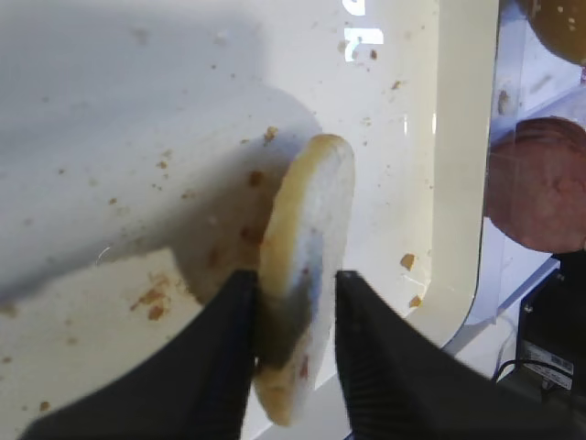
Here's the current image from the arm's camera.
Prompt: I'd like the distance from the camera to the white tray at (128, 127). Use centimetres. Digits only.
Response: 12.8

